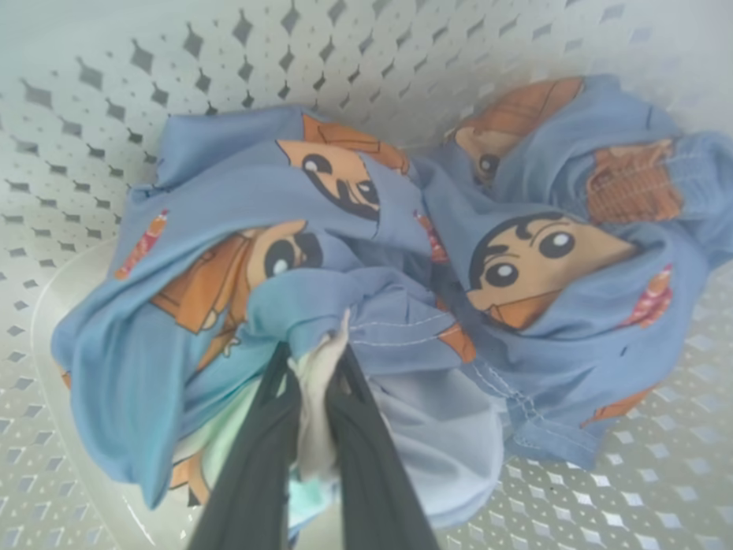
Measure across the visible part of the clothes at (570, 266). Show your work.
Actual span ≈ 10.5 cm
Edges: (420, 179), (685, 333)
Span in pixels = √((685 - 420)² + (333 - 179)²) = 306 px
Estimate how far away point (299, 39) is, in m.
0.098
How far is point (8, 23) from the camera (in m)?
0.065
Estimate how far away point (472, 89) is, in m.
0.142
